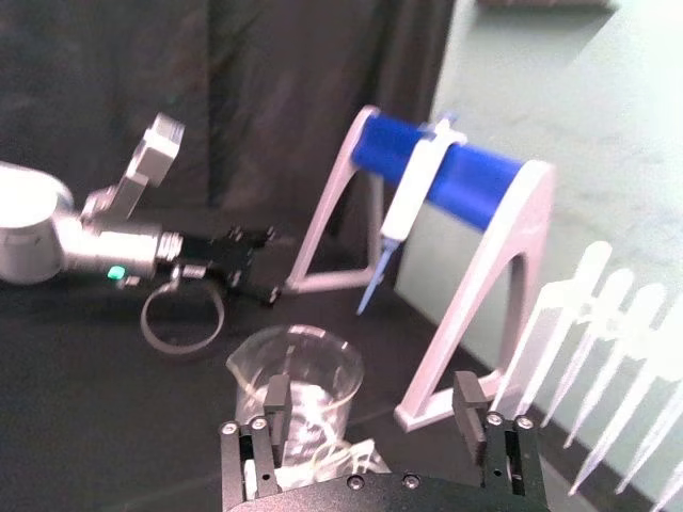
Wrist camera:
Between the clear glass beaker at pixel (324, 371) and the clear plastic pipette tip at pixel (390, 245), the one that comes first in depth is the clear glass beaker.
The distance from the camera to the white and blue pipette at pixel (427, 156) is 0.425 m.
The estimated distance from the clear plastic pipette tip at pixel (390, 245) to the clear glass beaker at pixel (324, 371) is 0.166 m.
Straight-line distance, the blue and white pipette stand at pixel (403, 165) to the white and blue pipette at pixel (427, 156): 0.066 m.
